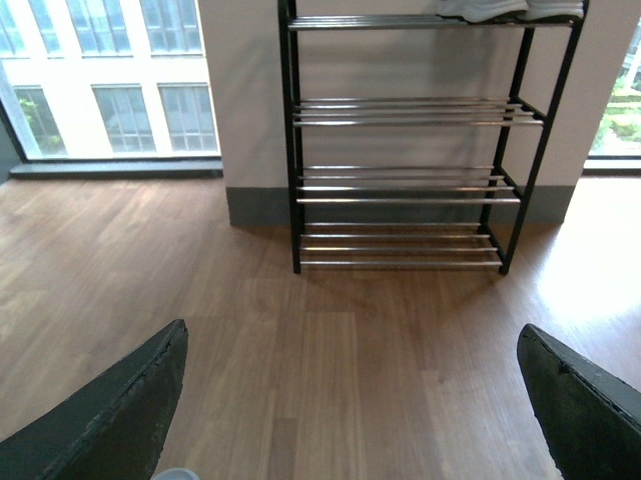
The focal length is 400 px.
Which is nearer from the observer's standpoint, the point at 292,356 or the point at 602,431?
the point at 602,431

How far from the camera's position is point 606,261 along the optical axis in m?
0.986

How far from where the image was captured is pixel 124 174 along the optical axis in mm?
1483

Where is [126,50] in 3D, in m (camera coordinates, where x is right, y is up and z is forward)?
(-0.689, 0.692, 1.403)

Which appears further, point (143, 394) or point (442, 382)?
point (442, 382)

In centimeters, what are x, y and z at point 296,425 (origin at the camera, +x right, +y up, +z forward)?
(-3.7, -28.5, 62.5)

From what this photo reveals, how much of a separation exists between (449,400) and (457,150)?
657mm

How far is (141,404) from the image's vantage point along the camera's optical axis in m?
0.076

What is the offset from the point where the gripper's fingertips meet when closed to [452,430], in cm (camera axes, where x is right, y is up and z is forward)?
(19.6, -26.6, 51.3)

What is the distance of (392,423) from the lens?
626 mm

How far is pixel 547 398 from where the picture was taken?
8.5 cm

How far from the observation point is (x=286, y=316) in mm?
830

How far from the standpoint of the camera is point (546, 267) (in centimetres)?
96.7

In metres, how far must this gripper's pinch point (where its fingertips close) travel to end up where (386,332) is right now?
0.718

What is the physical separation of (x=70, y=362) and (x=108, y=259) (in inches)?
14.02

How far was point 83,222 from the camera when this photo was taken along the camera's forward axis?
1200 mm

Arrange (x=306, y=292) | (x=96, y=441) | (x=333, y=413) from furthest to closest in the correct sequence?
(x=306, y=292) → (x=333, y=413) → (x=96, y=441)

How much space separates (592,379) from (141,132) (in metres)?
1.728

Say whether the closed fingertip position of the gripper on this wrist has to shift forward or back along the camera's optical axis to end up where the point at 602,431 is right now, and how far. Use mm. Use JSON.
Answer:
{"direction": "back", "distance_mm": 27}

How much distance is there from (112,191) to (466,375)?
1.274 metres

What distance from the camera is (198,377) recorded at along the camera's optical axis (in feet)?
2.314

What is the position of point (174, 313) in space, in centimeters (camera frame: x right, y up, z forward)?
(-31.0, -14.6, 84.5)

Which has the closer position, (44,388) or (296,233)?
(44,388)

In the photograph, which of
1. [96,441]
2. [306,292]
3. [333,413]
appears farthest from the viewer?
[306,292]

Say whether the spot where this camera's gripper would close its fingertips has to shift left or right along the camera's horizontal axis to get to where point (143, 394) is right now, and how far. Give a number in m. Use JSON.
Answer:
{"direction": "left", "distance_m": 0.042}

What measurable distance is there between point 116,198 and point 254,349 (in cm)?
88.7

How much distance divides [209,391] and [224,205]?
28.32 inches
